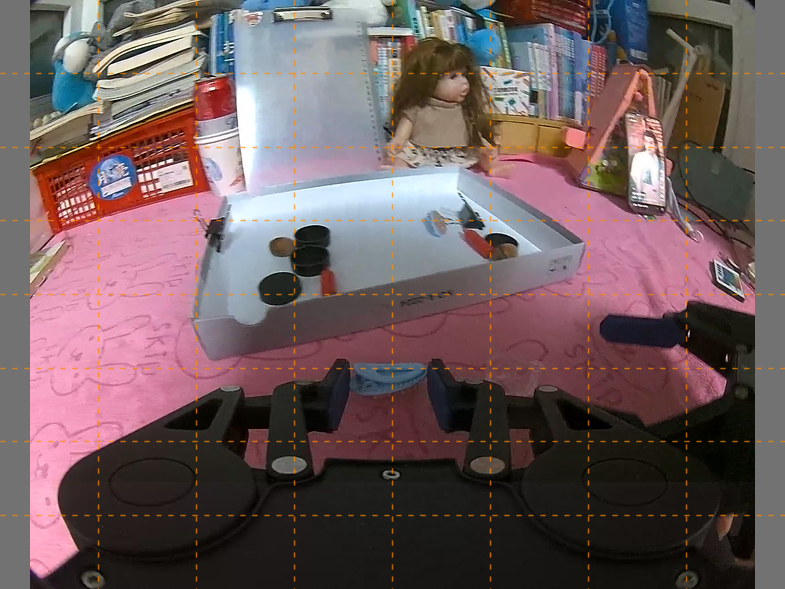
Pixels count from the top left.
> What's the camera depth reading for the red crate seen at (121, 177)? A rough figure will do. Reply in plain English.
About 42 centimetres.
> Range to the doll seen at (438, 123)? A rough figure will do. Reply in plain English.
Close to 49 centimetres.
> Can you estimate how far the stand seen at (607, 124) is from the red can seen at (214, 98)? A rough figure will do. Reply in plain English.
Just about 60 centimetres.
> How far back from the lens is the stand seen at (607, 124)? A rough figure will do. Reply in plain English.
About 43 centimetres from the camera.
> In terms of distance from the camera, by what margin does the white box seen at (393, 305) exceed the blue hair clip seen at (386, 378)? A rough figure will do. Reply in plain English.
The white box seen at (393, 305) is 6 centimetres farther back.
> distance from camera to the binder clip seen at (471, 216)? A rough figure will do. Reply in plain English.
It's 34 centimetres away.
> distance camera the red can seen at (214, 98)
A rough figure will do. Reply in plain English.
About 36 centimetres from the camera.
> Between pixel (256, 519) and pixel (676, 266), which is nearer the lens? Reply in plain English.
Pixel (256, 519) is closest.
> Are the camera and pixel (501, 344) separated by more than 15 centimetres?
yep
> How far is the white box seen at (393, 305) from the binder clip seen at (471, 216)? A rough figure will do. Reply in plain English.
17 centimetres
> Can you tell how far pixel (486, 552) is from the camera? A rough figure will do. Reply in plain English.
That's 4 centimetres.
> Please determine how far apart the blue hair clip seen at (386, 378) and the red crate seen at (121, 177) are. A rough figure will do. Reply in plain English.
About 58 centimetres.
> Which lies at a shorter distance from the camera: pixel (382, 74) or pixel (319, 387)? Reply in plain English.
Pixel (319, 387), by the look of it.
